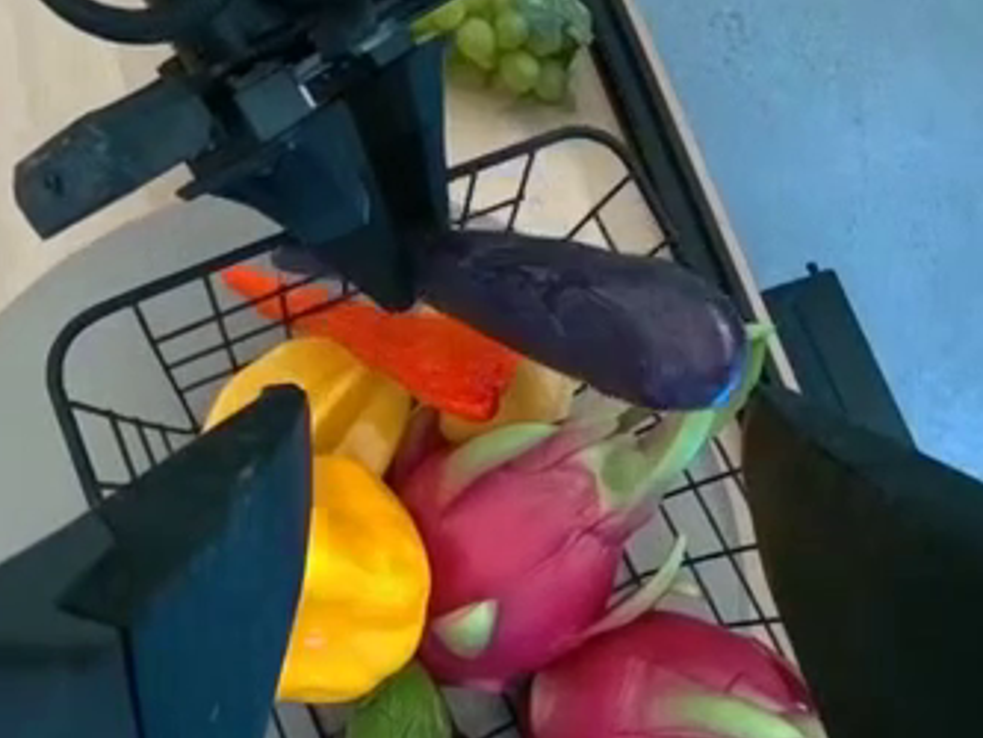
Please estimate how far the dark purple eggplant @ (580, 305) lies ahead of the gripper tips along its pointing axis. Measure in cm.
=> roughly 12.3 centimeters
from the fingertips, is the carrot @ (394, 343) under 20 centimeters away
=> no
What side-to-side motion aligns the claw with the dark purple eggplant @ (580, 305) (cm)?
=> 3.0 centimeters right
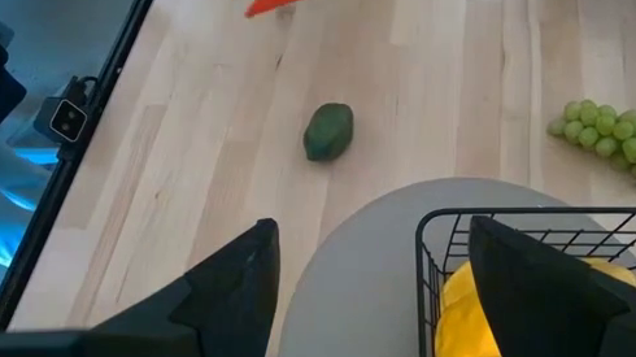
Please estimate how far the green grapes @ (623, 140) lies ahead of the gripper tips along its pointing axis. Measure in cm.
=> roughly 31.4 centimeters
What side-to-side motion aligns the claw with the green grapes @ (623, 140) (cm)?
=> 28.6 centimeters right
